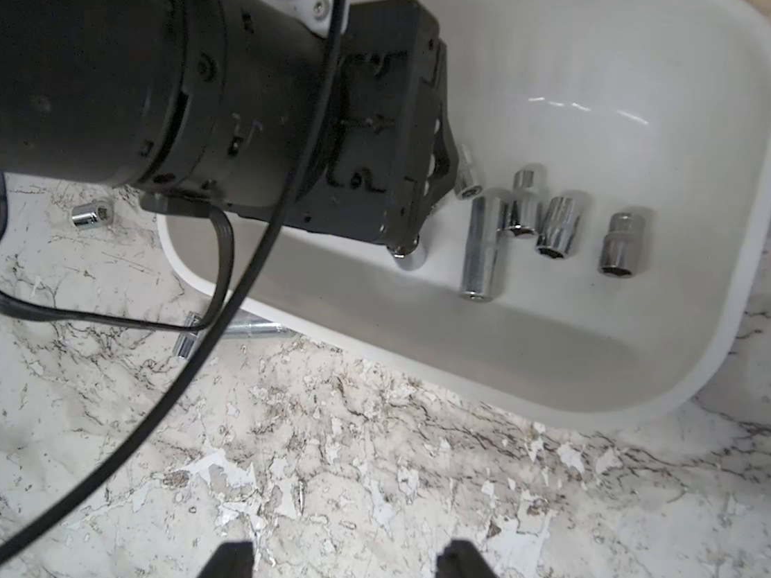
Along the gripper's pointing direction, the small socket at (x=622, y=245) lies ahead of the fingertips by 137mm.
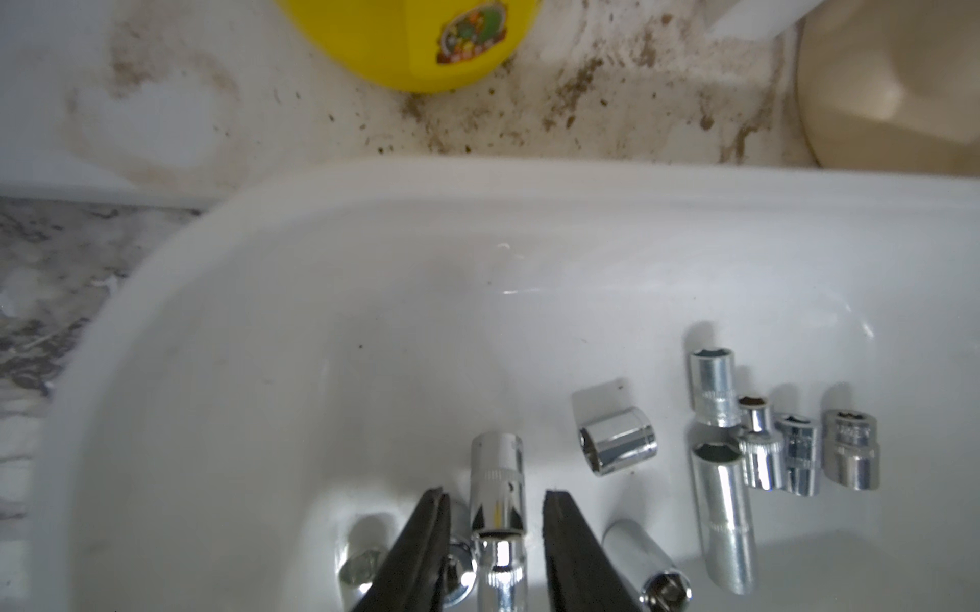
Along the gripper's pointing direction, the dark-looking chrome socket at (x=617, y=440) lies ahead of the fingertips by 24mm.
